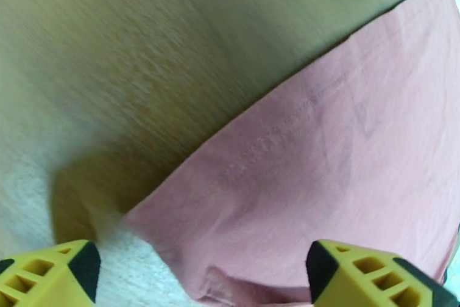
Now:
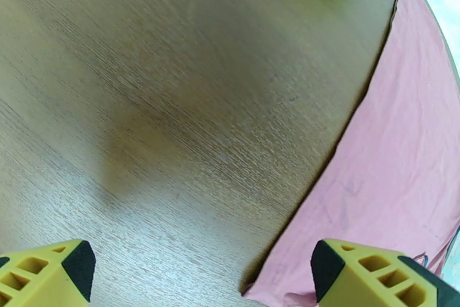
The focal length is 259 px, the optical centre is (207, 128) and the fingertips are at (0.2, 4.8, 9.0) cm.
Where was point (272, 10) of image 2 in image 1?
out of view
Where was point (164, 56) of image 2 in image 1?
[128, 42]
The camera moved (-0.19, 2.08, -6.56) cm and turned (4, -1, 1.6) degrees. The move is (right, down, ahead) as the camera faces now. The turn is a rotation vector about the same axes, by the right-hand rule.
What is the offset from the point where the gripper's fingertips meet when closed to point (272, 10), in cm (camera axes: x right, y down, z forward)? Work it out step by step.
Match in image 1: out of view, so can't triangulate
Depth ≈ 18.2 cm
Right of the camera ≈ 5.2 cm
Down from the camera ≈ -9.3 cm
From the fingertips = (right, down, depth) - fingertips = (5.2, -9.3, 18.2) - (0.2, 4.8, 9.0) = (5.0, -14.1, 9.2) cm
Would closing now pinch that exact spot? no
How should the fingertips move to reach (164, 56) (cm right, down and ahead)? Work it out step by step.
Match in image 1: (128, 42)
Lens distortion: small
Without the rotation = (128, 42) rotated by (-4, 1, -1.6) degrees = (132, 64)
Disparity in x = 132 - 164 = -32 px
Pixels from centre = 132 - 207 = -75 px
Depth = (focal length · move right - pixels from centre · move ahead) / disparity = (259 · (-0.19) - (-75) · (-6.56)) / (-32) = (-49.21 - 492) / (-32) = -541.21 / (-32) = 16.9 cm
Right of the camera ≈ -2.9 cm
Down from the camera ≈ -4.9 cm
From the fingertips = (right, down, depth) - fingertips = (-2.9, -4.9, 16.9) - (0.2, 4.8, 9.0) = (-3.1, -9.7, 7.9) cm
Would closing now pinch that exact spot? no
